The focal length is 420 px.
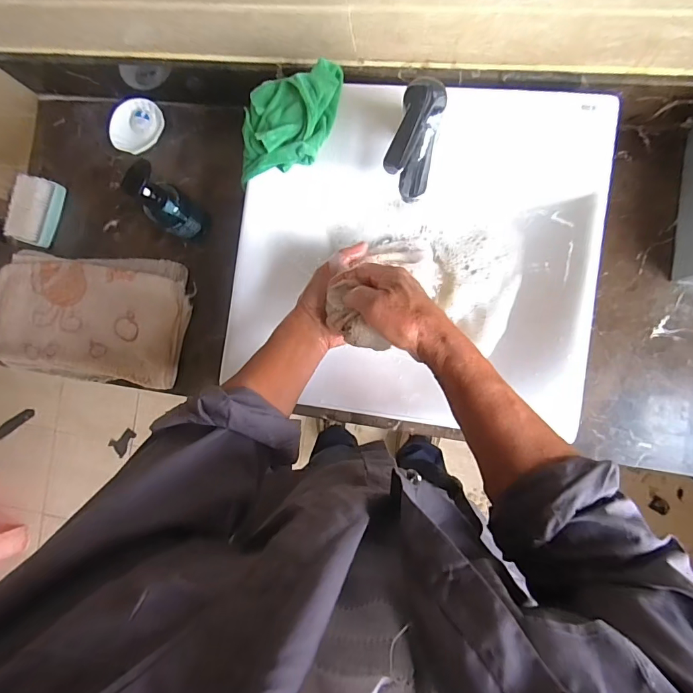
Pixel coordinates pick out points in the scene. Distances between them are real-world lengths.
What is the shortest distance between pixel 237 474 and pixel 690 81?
72.2 cm

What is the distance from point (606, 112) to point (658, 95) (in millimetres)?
116

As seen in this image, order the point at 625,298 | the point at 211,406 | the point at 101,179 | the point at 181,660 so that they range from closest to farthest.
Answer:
1. the point at 181,660
2. the point at 211,406
3. the point at 625,298
4. the point at 101,179

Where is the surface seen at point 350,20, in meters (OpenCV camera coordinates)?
(0.006, -0.424, 0.552)

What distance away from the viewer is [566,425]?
522mm

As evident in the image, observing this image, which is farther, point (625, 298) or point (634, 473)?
point (634, 473)

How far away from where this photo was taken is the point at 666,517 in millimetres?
1236

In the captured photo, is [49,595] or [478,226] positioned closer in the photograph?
[49,595]

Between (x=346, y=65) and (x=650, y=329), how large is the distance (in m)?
0.599

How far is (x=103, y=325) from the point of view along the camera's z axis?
30.43 inches

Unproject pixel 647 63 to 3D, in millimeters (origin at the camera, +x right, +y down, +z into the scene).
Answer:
(389, -366, 548)

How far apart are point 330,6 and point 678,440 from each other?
0.773m

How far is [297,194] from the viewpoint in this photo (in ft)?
2.036

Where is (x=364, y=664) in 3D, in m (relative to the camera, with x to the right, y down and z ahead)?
(0.008, 0.154, 0.205)

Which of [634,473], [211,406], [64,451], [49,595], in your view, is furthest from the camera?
[64,451]

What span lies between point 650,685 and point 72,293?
2.999ft

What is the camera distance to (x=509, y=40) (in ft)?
1.785

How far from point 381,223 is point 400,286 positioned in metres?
0.252

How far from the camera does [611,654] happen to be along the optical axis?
204 mm

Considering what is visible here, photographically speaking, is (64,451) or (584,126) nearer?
(584,126)

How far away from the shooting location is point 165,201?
65.8 centimetres

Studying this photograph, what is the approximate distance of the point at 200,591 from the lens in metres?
0.209

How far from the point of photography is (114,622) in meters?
0.189
